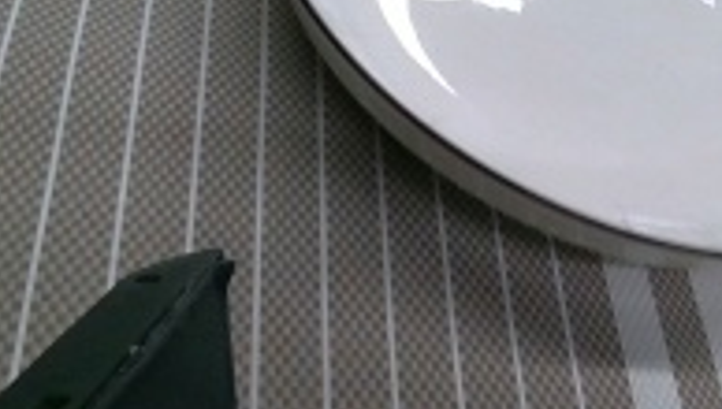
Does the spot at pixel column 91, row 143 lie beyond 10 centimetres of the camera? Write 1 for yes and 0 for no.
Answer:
1
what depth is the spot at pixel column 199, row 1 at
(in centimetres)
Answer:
19.4 centimetres or so.
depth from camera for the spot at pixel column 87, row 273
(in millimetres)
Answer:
Depth: 151 millimetres.
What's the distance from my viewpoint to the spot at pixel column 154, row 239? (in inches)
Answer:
The camera is 6.2 inches from the spot at pixel column 154, row 239.
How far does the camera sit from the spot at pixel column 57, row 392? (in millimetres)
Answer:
Somewhere near 67 millimetres.
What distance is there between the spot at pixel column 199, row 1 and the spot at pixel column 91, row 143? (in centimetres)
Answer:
approx 4.7 centimetres
